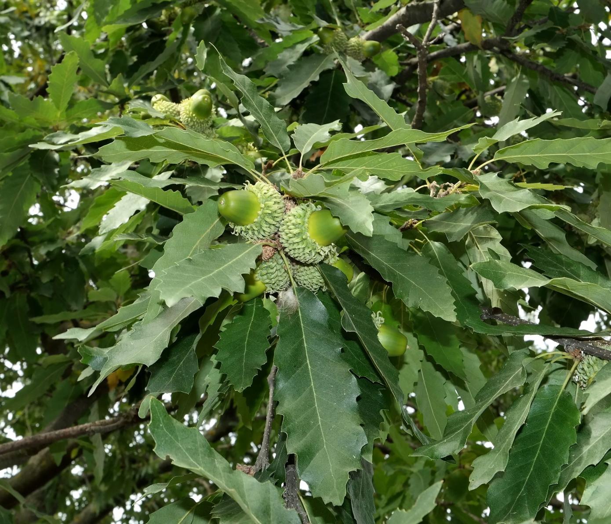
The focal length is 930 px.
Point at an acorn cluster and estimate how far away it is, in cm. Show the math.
Location: (283, 238)
Edges: (227, 191), (349, 279)
Span in pixels = √((349 - 227)² + (279 - 191)²) = 150 px
Physical span ≈ 7.8 cm
Depth = focal length · physical span / span in pixels = 930 · 7.8 / 150 = 48.4 cm
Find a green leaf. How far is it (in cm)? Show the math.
Location: (318, 399)
Edges: (299, 288), (336, 503)
Span in pixels = √((336 - 299)² + (503 - 288)²) = 218 px
Physical span ≈ 10.6 cm
Depth = focal length · physical span / span in pixels = 930 · 10.6 / 218 = 45.2 cm
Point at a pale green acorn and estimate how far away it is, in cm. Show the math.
Location: (310, 233)
Edges: (280, 235), (346, 230)
Span in pixels = √((346 - 280)² + (235 - 230)²) = 66 px
Physical span ≈ 3.4 cm
Depth = focal length · physical span / span in pixels = 930 · 3.4 / 66 = 47.9 cm
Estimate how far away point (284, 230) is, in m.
0.478
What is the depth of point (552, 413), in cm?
46.7
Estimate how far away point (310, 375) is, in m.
0.456
